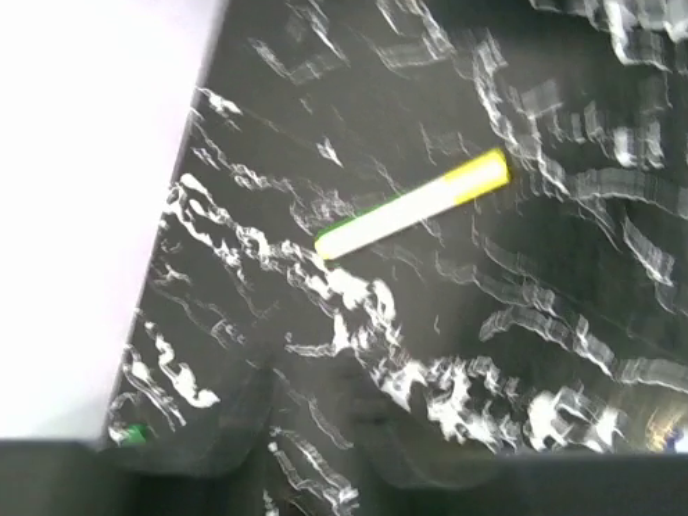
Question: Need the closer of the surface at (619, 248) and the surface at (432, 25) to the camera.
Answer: surface at (619, 248)

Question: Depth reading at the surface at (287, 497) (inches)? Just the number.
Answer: 15

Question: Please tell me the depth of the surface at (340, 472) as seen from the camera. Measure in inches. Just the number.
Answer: 14

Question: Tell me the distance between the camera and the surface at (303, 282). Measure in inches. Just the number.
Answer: 14

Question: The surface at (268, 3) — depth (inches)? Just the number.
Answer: 14

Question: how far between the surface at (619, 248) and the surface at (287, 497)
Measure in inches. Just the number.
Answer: 11

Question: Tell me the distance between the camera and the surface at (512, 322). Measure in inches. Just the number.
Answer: 11

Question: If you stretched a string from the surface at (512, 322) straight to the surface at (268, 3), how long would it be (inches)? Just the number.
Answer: 10

